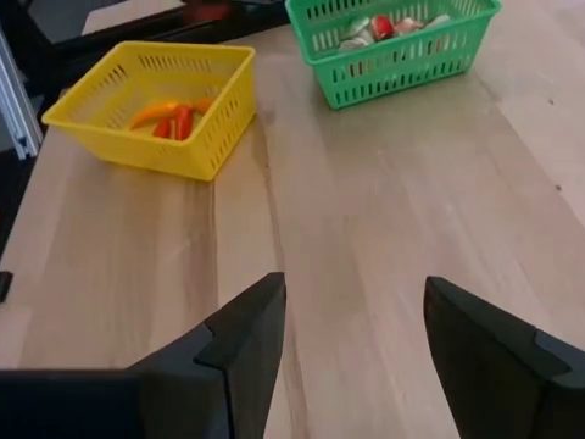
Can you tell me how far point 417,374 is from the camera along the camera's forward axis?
20.5 centimetres

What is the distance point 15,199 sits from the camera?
14.88 inches

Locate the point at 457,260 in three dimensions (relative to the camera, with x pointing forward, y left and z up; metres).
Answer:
(0.236, -0.102, -0.025)

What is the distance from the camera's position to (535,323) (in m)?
0.204

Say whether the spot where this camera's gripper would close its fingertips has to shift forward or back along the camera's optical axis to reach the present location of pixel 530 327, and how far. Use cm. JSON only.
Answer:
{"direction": "back", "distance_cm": 3.6}

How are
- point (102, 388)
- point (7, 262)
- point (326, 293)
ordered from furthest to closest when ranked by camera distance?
point (7, 262) > point (326, 293) > point (102, 388)

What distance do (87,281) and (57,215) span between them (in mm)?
86

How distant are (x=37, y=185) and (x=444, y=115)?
1.204 ft

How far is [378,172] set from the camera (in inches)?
11.47

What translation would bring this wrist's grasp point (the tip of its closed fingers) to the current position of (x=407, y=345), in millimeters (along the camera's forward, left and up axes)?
(107, -45, -51)

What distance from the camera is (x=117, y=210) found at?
336mm

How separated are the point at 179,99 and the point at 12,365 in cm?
26.4

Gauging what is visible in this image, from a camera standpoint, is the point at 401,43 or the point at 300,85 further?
the point at 300,85

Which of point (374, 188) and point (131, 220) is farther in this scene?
point (131, 220)

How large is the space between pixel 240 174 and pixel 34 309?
0.177 metres

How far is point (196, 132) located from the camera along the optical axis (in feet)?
0.951

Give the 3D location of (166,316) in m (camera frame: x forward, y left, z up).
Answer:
(0.265, 0.082, -0.063)

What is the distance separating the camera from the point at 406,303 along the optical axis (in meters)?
0.229

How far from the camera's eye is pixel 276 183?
0.310m

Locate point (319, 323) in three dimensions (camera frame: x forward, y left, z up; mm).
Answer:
(235, -17, -62)

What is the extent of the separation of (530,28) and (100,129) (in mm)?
381

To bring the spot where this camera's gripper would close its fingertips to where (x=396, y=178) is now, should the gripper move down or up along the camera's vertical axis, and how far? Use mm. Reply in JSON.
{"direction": "up", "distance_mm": 49}

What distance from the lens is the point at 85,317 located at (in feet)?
0.922

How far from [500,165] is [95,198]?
1.070 feet

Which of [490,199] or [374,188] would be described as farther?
[374,188]

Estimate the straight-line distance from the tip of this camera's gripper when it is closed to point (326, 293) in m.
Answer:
0.141

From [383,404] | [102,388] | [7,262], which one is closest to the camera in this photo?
[102,388]
